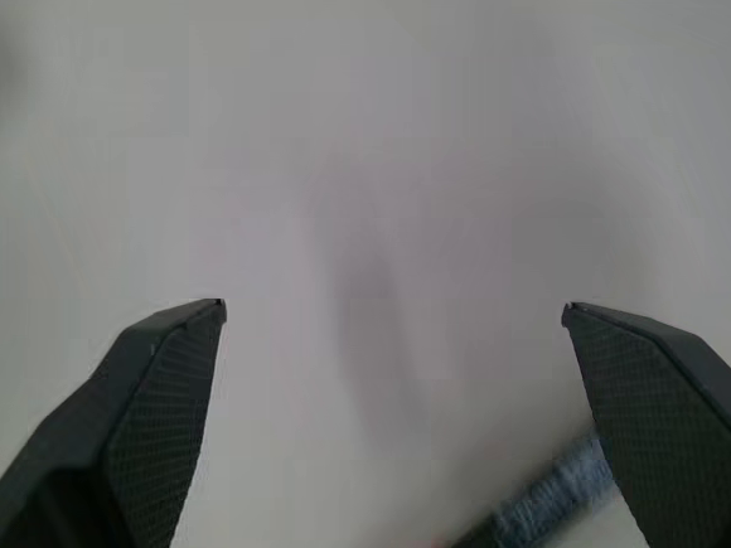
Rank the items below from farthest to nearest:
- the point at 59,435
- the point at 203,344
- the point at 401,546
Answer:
1. the point at 401,546
2. the point at 203,344
3. the point at 59,435

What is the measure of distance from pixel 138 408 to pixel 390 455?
113 mm

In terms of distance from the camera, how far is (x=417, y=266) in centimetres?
18.0

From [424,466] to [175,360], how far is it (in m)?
0.110

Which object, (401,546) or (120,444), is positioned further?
(401,546)

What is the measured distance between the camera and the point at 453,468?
0.160 meters

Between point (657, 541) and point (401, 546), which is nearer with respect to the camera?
point (657, 541)

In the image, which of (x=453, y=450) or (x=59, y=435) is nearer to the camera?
(x=59, y=435)

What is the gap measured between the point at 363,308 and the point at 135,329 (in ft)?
0.346

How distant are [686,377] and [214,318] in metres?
0.077

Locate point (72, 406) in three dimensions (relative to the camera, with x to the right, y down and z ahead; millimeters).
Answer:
(-36, 16, 60)

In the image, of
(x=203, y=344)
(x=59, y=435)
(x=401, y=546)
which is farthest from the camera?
(x=401, y=546)

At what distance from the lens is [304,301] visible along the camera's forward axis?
17.0cm

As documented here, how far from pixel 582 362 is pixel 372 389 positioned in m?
0.081

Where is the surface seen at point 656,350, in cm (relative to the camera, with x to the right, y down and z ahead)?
(4.2, 1.1, 7.3)

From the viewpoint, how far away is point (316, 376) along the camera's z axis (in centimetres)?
16.2

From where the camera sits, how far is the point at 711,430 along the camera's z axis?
0.062m

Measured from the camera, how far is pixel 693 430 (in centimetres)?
6.5

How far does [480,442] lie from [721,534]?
0.345 ft

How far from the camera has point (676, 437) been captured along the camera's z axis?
0.069 meters

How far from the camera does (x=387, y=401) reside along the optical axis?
164mm

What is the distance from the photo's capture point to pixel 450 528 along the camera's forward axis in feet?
0.505

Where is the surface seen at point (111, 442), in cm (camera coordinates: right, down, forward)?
(-2.9, 1.9, 5.5)
